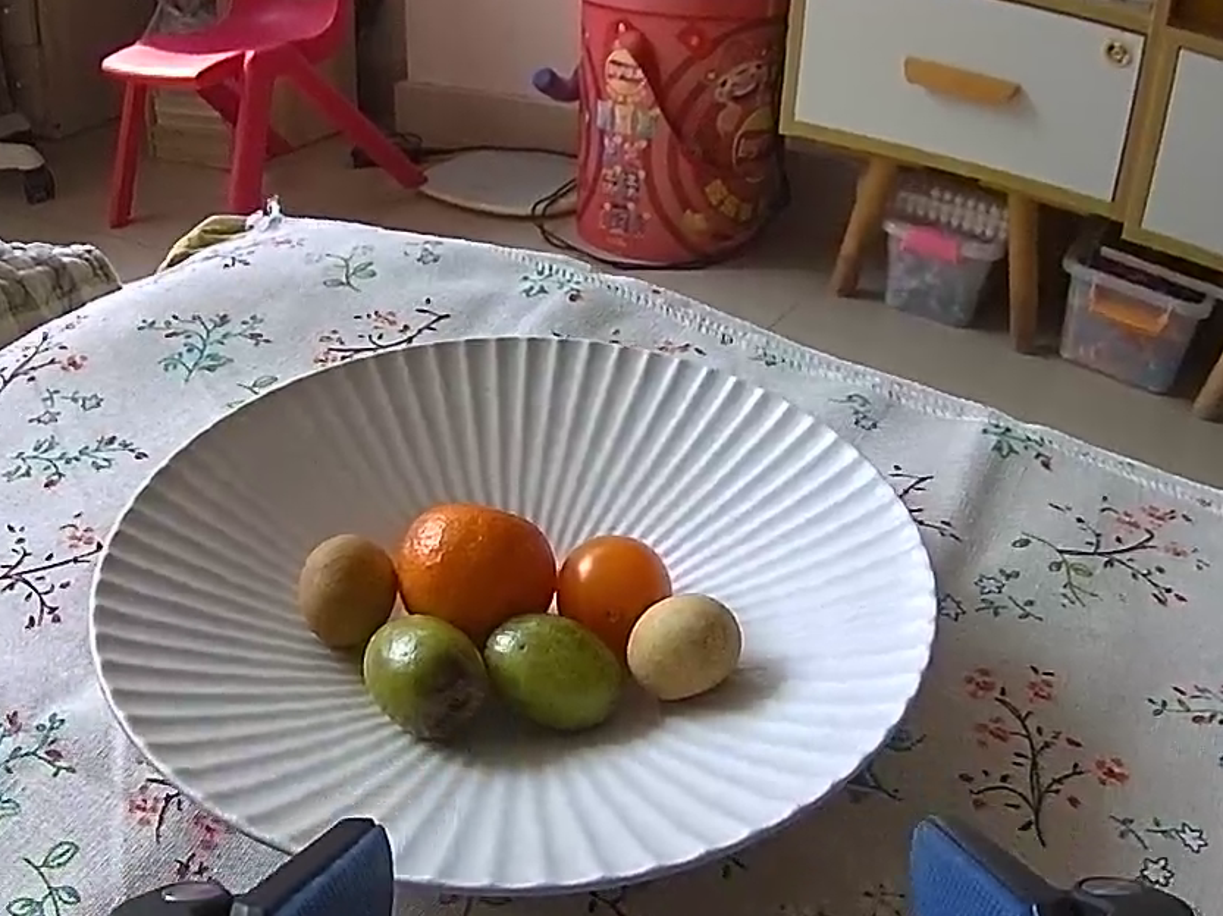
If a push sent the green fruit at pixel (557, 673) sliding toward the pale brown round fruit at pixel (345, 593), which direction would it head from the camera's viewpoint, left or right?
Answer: left
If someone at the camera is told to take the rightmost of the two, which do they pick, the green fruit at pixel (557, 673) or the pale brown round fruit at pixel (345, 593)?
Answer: the green fruit
